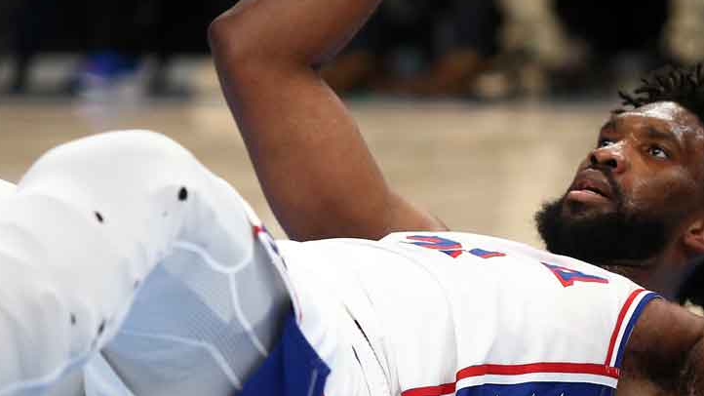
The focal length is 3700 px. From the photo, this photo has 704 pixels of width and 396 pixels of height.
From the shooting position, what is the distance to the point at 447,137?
1375 cm

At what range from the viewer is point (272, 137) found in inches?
182

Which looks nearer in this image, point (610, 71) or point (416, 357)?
point (416, 357)

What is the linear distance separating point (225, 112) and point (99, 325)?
45.0 ft

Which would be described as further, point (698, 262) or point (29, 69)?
point (29, 69)

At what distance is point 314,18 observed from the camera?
465cm

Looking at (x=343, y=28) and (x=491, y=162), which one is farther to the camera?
(x=491, y=162)

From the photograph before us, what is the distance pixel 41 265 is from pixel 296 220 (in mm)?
1525

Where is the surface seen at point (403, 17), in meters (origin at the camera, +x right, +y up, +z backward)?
(0.26, 0.90, -18.43)

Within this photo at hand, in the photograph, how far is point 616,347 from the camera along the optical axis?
13.1ft

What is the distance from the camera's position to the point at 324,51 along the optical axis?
4.67 metres

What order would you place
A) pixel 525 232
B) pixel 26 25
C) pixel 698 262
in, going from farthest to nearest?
pixel 26 25 → pixel 525 232 → pixel 698 262

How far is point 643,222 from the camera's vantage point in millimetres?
4412

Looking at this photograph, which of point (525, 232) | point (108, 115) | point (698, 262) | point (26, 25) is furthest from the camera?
point (26, 25)

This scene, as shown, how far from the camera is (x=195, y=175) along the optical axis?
340 cm

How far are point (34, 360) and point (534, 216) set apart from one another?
1.77 m

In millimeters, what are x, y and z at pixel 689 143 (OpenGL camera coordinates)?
(413, 66, -4521)

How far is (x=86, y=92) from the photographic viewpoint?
64.6 ft

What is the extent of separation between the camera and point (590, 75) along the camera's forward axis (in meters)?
17.6

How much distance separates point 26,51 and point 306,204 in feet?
51.1

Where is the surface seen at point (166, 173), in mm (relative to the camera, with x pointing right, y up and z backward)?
(-169, 23, -3362)

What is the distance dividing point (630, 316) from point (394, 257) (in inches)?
10.5

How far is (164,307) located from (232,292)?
7 centimetres
